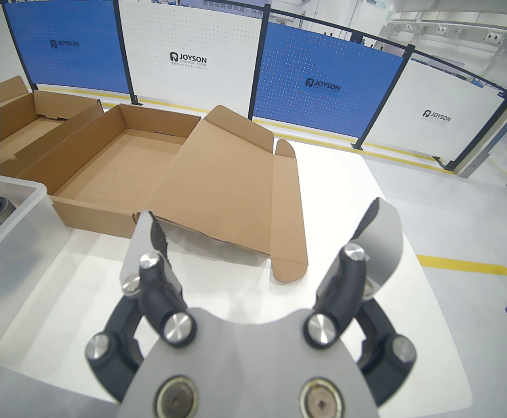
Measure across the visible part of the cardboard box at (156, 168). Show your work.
True size: about 48.1 cm
Opposite edges: (59, 143), (301, 206)
Apparent size = sqrt((301 - 59)^2 + (206 - 143)^2) = 250 px
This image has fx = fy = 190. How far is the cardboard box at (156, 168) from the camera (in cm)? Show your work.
Depth = focal length * true size / apparent size = 190 * 48.1 / 250 = 36.6 cm
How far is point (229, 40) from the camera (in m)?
1.840
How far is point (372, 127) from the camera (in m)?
2.271
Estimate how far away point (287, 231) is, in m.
0.347
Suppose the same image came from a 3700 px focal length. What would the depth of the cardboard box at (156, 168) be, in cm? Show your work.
Depth = focal length * true size / apparent size = 3700 * 48.1 / 250 = 711.9 cm
